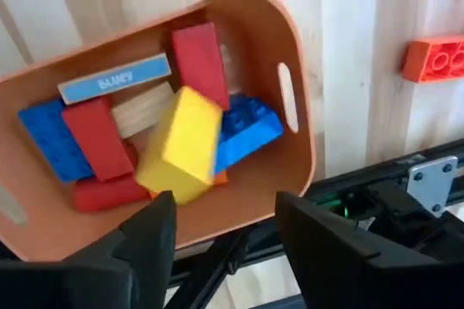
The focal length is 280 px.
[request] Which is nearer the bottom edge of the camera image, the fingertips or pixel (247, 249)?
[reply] Pixel (247, 249)
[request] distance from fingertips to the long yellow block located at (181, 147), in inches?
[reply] Roughly 2.5 in
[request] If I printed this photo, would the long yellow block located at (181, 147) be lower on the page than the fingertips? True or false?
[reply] False
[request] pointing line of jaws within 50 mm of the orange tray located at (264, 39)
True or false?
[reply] False
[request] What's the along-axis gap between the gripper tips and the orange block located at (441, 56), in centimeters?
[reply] Roughly 14.5 cm
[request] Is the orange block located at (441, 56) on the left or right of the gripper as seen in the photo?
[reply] Right
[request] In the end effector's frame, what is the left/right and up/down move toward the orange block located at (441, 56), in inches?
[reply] Right: 7.2 in and up: 2.1 in
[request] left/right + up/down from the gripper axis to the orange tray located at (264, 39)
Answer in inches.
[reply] Right: 1.0 in and up: 2.5 in
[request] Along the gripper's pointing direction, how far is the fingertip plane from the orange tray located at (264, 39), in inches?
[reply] Roughly 3.7 in
